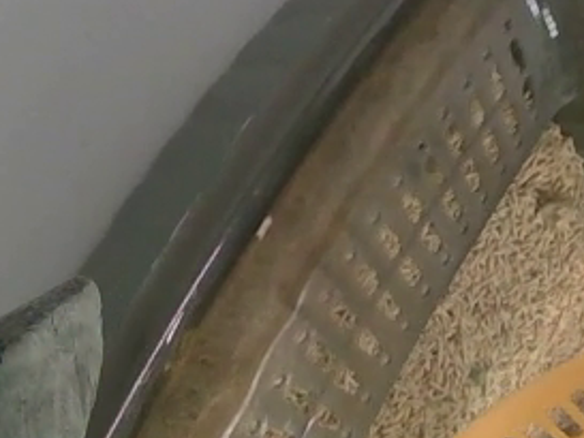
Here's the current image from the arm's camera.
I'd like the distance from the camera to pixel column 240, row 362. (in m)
0.169m
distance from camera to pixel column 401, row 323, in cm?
20.5cm
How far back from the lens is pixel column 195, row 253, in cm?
16.7cm
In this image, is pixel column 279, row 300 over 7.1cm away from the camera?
Yes
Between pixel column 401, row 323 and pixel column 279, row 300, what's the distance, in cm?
4.4cm
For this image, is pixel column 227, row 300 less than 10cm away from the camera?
No
